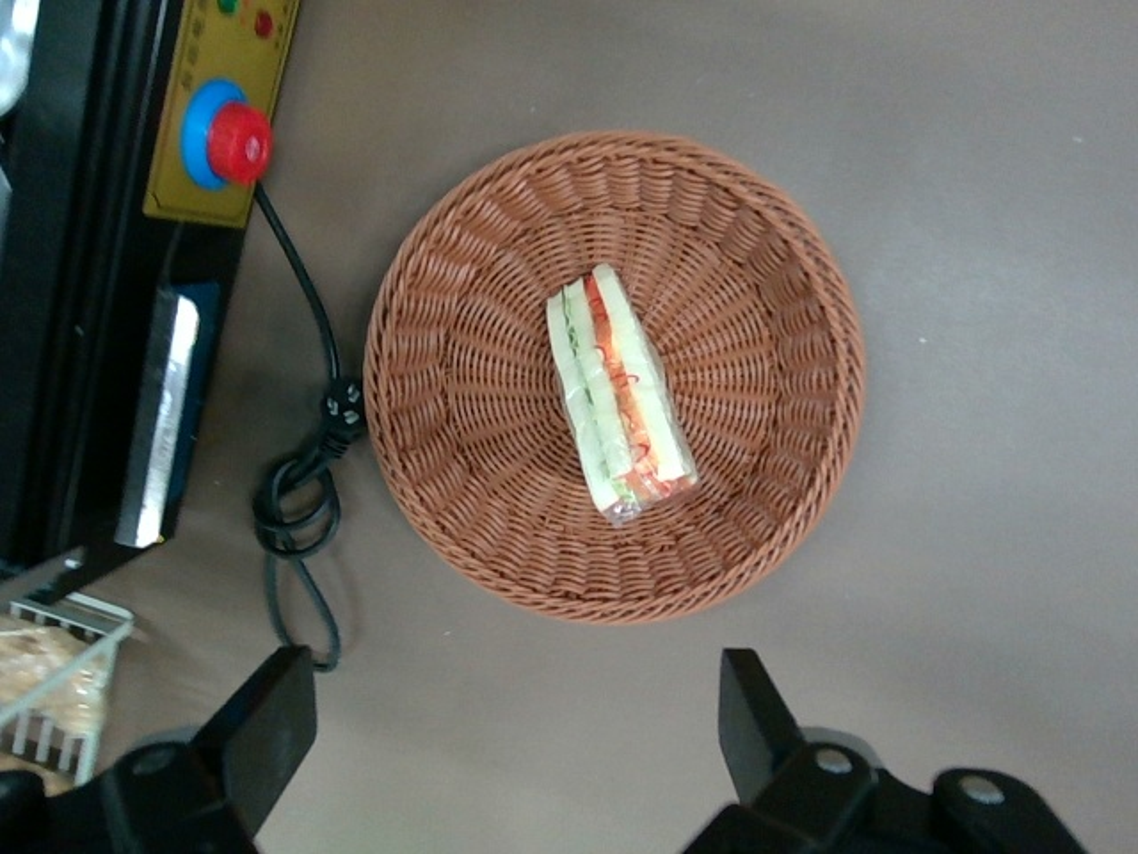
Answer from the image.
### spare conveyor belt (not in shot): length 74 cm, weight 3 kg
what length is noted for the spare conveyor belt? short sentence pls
The spare conveyor belt is noted as 74 cm long.

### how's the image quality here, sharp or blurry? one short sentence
It's a bit soft and grainy, but the main objects are clear.

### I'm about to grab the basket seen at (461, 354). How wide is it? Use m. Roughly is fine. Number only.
0.29

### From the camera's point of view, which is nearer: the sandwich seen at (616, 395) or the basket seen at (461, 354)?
sandwich

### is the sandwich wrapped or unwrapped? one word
Wrapped

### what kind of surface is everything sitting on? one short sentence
Everything is on a plain, smooth grey surface.

